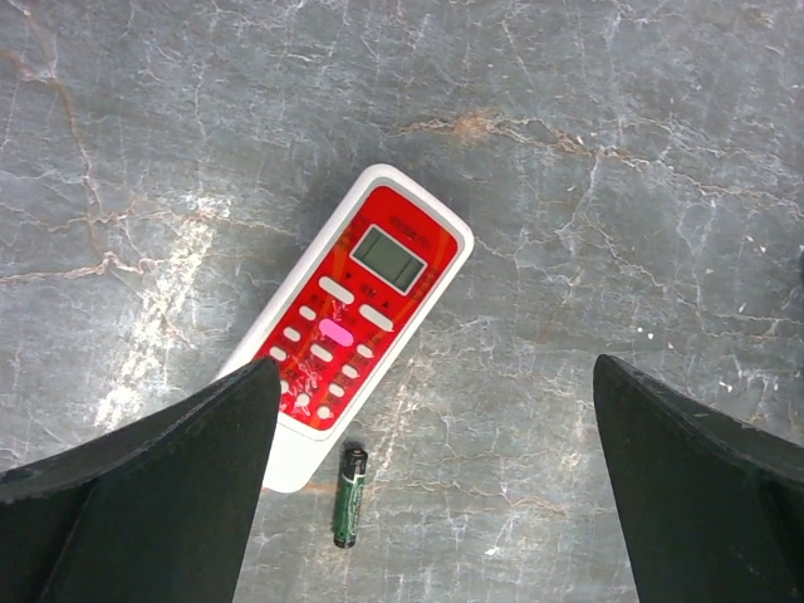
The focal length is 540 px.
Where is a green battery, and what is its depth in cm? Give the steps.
Position in the image: (353, 459)
Opposite edges: (342, 546), (356, 446)
Apparent size = sqrt((356 - 342)**2 + (546 - 446)**2) = 101 px
Real size ~ 4.4 cm
Depth = focal length * real size / apparent size = 540 * 4.4 / 101 = 23.5 cm
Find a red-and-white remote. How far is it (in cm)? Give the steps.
Position in the image: (334, 325)
Opposite edges: (277, 289), (387, 367)
Apparent size = sqrt((387 - 277)**2 + (367 - 289)**2) = 135 px
Real size ~ 5.2 cm
Depth = focal length * real size / apparent size = 540 * 5.2 / 135 = 20.8 cm
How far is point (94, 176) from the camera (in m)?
0.195
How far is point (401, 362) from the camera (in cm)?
23.7
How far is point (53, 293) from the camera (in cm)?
19.8
